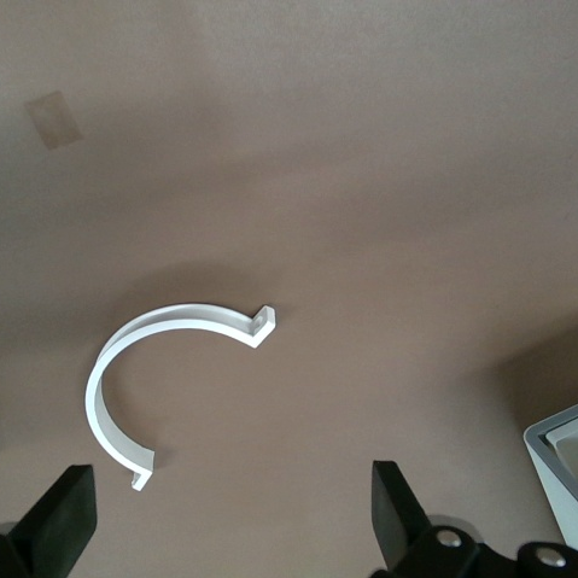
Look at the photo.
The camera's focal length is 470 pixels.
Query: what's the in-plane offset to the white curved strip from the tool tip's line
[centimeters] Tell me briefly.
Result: Just 4.9 centimeters to the left and 3.0 centimeters up.
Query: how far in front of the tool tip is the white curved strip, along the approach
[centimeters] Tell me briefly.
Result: 18.3 centimeters in the pointing direction.
